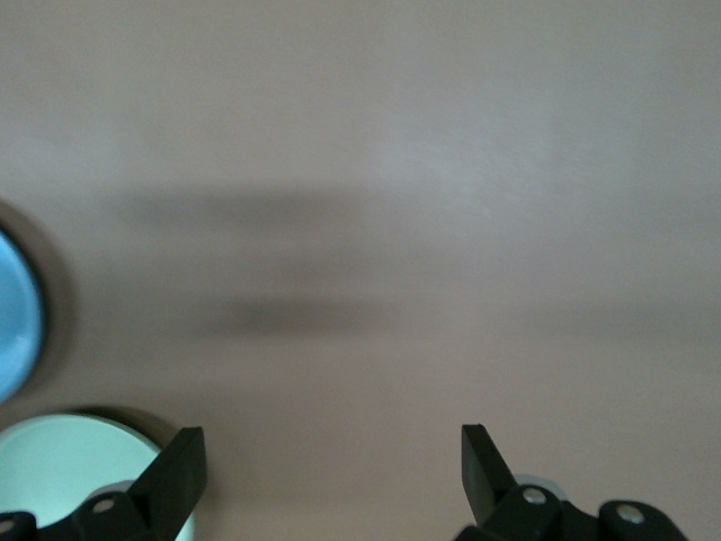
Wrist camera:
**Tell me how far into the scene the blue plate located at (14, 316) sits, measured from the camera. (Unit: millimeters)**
Maybe 374 millimeters.

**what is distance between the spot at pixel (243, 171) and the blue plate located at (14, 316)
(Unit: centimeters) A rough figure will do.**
About 24 centimeters apart.

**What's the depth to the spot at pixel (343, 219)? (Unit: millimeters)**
361 millimeters from the camera.

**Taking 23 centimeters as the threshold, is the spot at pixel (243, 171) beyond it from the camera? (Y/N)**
Y

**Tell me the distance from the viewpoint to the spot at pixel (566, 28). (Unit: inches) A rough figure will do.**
Roughly 13 inches from the viewpoint.

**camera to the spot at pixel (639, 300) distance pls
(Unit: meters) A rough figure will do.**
It's roughly 0.36 meters from the lens.

